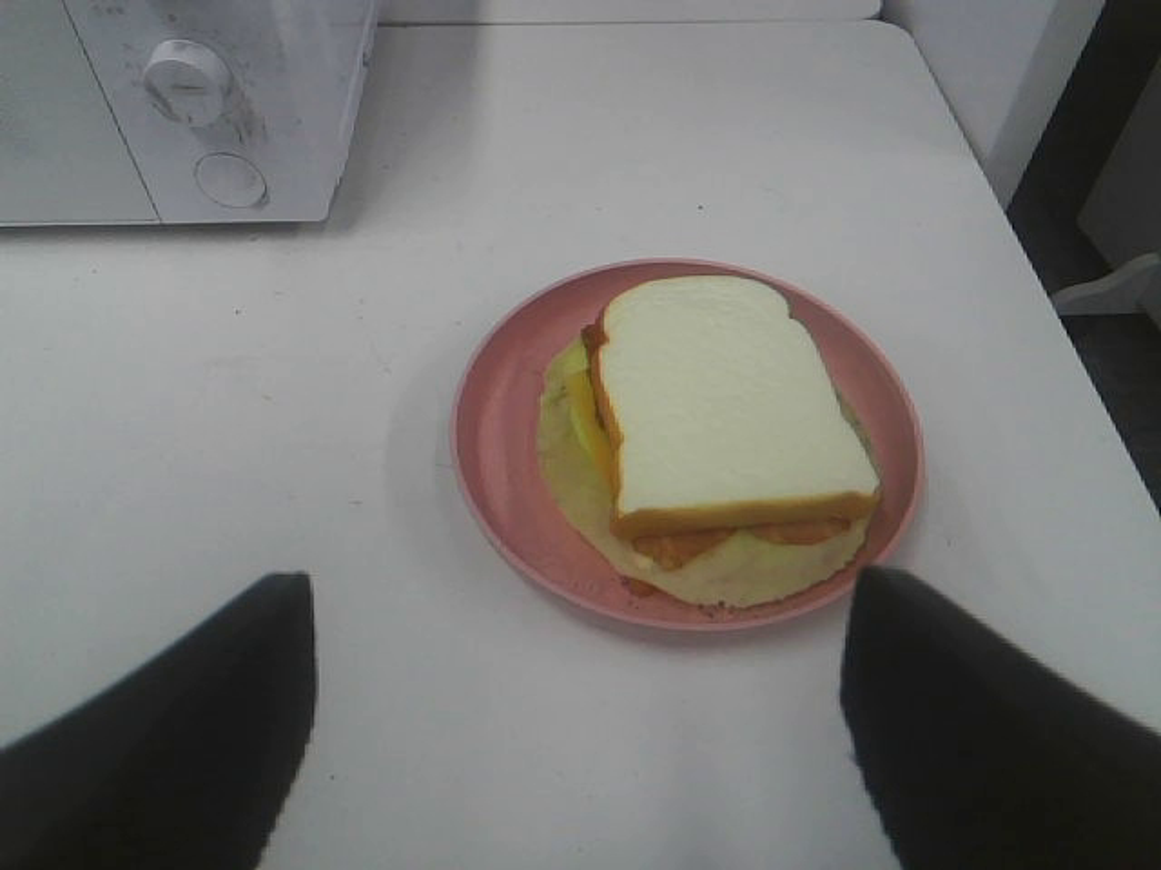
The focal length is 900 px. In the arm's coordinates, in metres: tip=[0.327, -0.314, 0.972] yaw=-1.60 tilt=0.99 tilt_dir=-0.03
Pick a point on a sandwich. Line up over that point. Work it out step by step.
Sandwich: at (726, 408)
Spot straight below the gripper: below the image
Offset right in the image ~ 0.068 m
Offset up in the image ~ 0.176 m
Image right, in the arm's axes = (cos(yaw), sin(yaw)) = (cos(-1.60), sin(-1.60)) = (-0.029, -1.000)
Image up, in the arm's axes = (-sin(yaw), cos(yaw)) = (1.000, -0.029)
Move = offset right * image right + offset up * image up = 0.068 * (-0.029, -1.000) + 0.176 * (1.000, -0.029) = (0.174, -0.073) m
Goal = tip + move = (0.327, -0.314) + (0.174, -0.073) = (0.501, -0.387) m
Length of the move = sqrt(0.174**2 + (-0.073)**2) = 0.189 m
Already lined up (within 0.02 m)? 0.189 >= 0.02, so no
